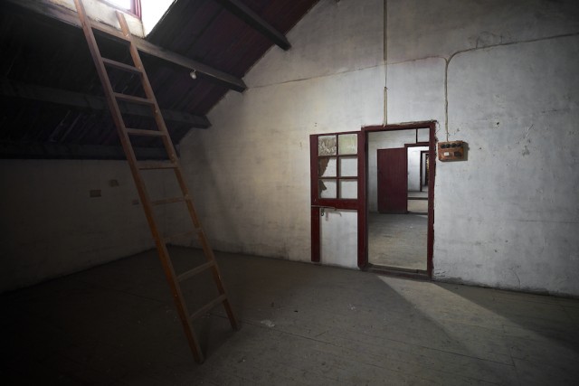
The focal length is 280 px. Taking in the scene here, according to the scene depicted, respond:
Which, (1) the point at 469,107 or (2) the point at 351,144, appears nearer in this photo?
(1) the point at 469,107

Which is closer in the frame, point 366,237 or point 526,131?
point 526,131

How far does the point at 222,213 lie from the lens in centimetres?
532

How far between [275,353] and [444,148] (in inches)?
121

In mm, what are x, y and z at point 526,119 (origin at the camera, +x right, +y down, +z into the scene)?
(2750, -849, 3240)

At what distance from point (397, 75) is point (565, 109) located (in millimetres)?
1859

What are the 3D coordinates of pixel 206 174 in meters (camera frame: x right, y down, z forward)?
(-1.60, -0.37, 5.42)

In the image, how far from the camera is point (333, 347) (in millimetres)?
2459

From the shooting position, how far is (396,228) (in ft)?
22.0

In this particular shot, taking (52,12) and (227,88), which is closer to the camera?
(52,12)

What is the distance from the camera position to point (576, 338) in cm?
250

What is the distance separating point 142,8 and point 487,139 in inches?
175

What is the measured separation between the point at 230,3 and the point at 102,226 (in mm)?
4084

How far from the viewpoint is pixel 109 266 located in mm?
4750

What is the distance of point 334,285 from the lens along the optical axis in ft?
12.3

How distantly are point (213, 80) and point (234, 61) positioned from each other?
0.51 metres

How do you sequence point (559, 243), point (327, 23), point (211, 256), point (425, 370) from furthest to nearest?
point (327, 23) > point (559, 243) > point (211, 256) > point (425, 370)

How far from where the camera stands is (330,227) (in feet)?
14.4

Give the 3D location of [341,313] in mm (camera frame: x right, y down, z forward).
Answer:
(563, 1303, 3029)

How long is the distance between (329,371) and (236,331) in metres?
1.01

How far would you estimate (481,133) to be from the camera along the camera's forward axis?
3430 mm

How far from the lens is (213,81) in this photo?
425 cm

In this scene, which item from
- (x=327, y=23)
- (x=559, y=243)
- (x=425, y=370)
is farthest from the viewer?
(x=327, y=23)
